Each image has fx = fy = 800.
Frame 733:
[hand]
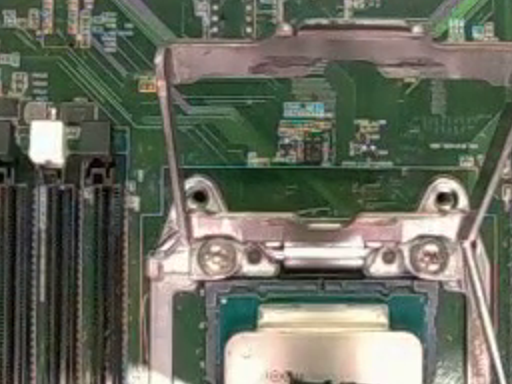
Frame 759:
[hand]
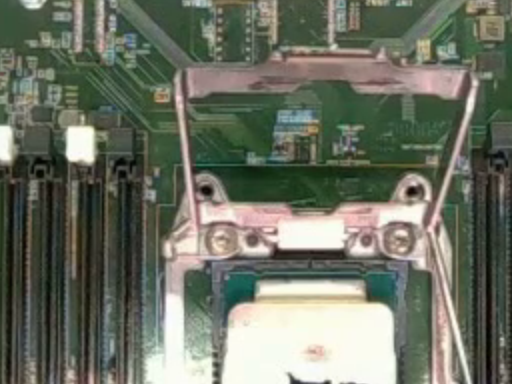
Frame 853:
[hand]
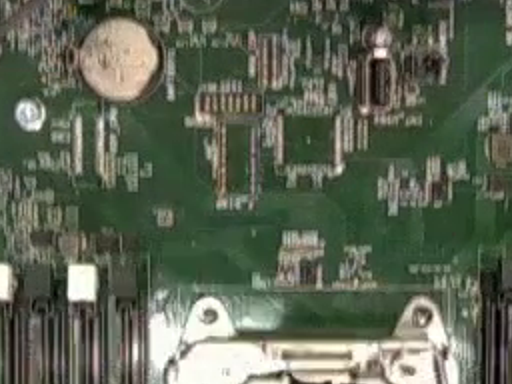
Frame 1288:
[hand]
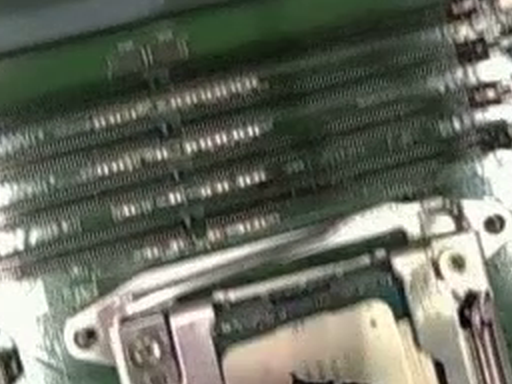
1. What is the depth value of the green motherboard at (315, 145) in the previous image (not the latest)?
about 20.9 centimeters
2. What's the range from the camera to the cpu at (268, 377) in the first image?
about 17.2 centimeters
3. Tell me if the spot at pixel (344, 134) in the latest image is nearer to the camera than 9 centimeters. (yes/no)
no
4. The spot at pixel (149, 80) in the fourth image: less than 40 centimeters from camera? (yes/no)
yes
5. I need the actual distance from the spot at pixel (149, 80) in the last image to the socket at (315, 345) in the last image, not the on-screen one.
about 6.8 centimeters
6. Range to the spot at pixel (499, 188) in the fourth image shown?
about 18.3 centimeters
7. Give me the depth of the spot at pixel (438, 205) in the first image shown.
about 18.0 centimeters
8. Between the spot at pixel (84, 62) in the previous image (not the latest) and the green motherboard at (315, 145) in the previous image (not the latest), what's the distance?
about 6.3 centimeters
